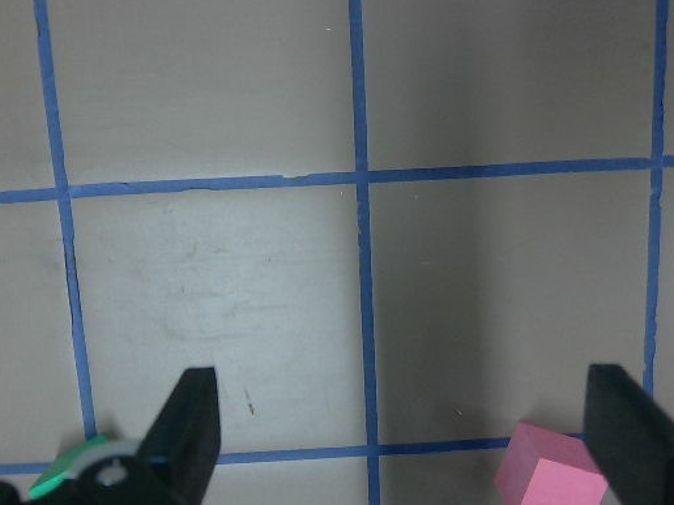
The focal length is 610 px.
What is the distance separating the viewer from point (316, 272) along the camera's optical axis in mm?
499

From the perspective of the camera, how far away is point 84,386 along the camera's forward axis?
517mm

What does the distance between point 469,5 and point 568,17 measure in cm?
7.8

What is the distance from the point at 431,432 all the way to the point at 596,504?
13.7 cm

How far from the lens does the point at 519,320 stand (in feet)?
1.661

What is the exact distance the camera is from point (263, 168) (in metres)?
0.483

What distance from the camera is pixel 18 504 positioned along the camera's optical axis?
0.100m

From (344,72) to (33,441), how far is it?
0.401 m

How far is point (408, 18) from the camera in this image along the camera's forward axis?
0.461 m

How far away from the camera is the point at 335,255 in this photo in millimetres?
496

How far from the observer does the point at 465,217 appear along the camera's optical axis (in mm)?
490

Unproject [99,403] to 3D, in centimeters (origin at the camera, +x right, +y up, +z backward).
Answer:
(-19.7, -12.6, -52.0)

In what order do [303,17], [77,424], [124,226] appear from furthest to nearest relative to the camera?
1. [77,424]
2. [124,226]
3. [303,17]

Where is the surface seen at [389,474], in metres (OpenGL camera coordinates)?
(0.046, -0.191, -0.532)

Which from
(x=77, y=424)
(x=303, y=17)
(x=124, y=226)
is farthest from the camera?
(x=77, y=424)

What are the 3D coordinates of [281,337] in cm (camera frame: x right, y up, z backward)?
(-4.6, -7.0, -50.9)

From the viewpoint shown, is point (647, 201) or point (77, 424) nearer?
point (647, 201)

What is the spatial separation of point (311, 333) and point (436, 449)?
0.489 feet

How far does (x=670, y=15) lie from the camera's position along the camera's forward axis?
46.0 centimetres

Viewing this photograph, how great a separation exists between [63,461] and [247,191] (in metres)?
0.275

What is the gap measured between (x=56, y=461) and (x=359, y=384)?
0.264 metres

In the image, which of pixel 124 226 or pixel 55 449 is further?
pixel 55 449

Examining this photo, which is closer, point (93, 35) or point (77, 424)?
point (93, 35)
